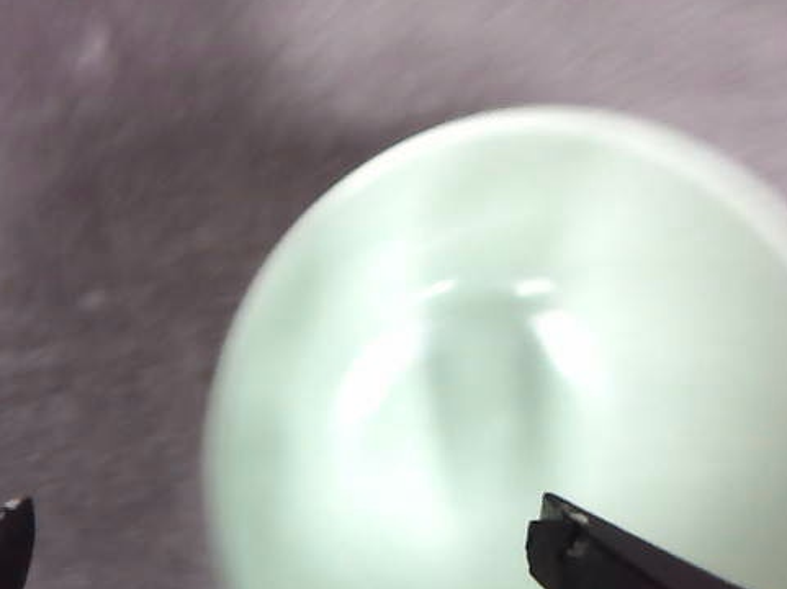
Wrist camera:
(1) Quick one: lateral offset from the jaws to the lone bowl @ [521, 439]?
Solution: 65 millimeters to the right
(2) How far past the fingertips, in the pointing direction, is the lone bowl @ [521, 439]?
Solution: 72 millimeters
